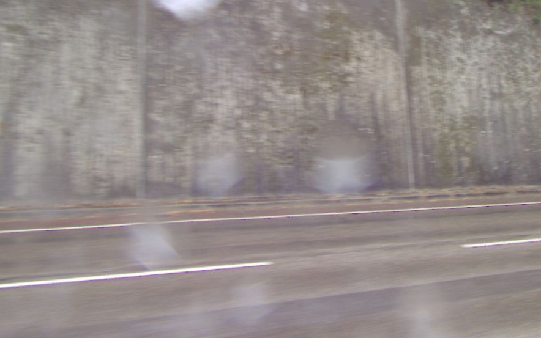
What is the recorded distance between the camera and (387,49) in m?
13.5

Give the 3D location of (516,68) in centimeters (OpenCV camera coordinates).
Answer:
(632, -249, 1530)

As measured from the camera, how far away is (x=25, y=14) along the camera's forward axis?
33.7 feet

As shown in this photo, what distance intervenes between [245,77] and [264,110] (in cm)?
72

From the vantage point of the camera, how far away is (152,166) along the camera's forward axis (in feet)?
35.8

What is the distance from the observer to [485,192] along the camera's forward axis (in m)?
13.6

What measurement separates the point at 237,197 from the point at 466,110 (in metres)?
6.38

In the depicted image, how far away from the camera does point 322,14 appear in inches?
508

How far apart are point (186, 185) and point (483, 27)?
8.74 meters

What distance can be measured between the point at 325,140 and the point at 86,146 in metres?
4.81

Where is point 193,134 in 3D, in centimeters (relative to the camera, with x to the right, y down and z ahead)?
(-145, -63, 1132)

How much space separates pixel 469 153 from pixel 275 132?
507 cm

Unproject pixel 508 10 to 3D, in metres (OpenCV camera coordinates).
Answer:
(6.24, -3.99, 15.50)

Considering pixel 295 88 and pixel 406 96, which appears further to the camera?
pixel 406 96

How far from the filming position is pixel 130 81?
10.9m

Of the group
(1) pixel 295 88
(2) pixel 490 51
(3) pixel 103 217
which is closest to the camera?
(3) pixel 103 217

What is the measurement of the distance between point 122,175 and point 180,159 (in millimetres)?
1098

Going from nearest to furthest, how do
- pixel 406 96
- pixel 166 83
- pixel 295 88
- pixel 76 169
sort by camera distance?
pixel 76 169, pixel 166 83, pixel 295 88, pixel 406 96

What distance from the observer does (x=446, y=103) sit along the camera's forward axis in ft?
46.2

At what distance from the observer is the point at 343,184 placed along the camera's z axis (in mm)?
12619

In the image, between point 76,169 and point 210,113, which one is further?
point 210,113

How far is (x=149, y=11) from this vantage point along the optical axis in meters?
11.3

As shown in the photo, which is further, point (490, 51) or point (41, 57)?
point (490, 51)
